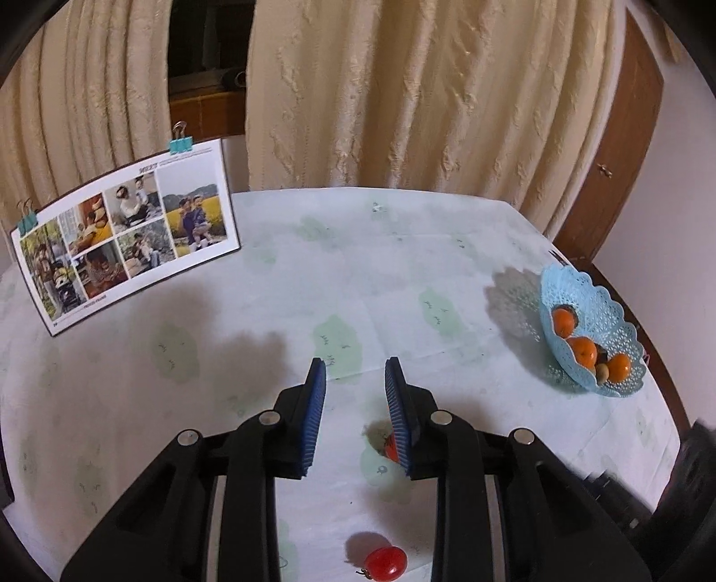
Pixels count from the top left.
Query: What's the depth to the point at x=193, y=355? [inches]
Result: Approx. 8.4 inches.
Query: the depth at the point at x=400, y=261? [inches]
Result: Approx. 13.6 inches.
Query: Depth-wise, which is further back, the point at x=562, y=247 or the point at x=232, y=258?
Result: The point at x=562, y=247.
Query: How far into the scene is the point at x=288, y=84, counting from the camera? [inches]
Result: Approx. 17.4 inches.
Query: So how far is the point at x=232, y=258 from the point at x=193, y=355? [inches]
Result: Approx. 5.3 inches.
Query: What is the range offset of the point at x=389, y=93 behind the point at x=456, y=519? [inches]
Result: Approx. 17.8 inches.
Query: Please compute the straight-line distance between the point at x=400, y=261 and the point at x=389, y=93. [inches]
Result: Approx. 17.1 inches.
